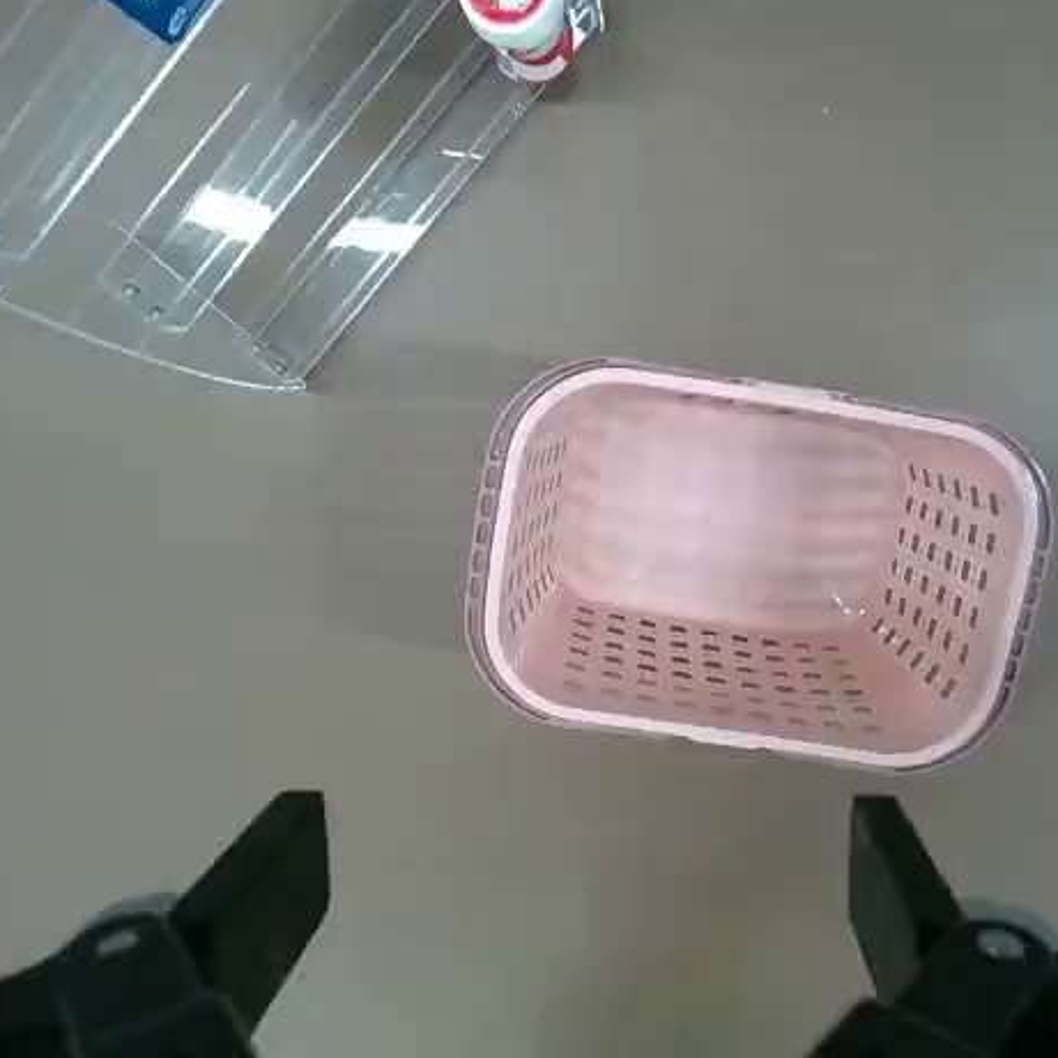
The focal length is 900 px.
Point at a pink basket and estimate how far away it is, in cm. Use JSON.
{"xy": [721, 562], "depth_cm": 64.4}
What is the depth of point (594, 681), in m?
0.526
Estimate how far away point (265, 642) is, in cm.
65.5
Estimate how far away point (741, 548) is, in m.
0.642
